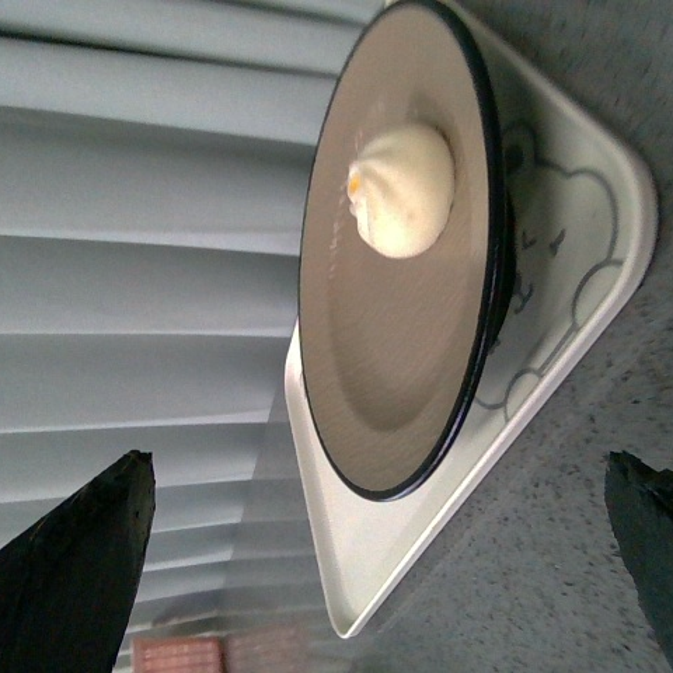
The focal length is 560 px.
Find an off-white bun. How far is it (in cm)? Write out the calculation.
Pixel: (401, 174)
Edges: (400, 126), (400, 257)
Size in pixels = 257 − 126 = 131 px
Physical size ≈ 5.4 cm
Depth = focal length × physical size / size in pixels = 560 × 5.4 / 131 = 23.1 cm
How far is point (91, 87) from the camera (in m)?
0.38
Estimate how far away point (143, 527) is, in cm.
10.0
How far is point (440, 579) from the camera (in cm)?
29.3
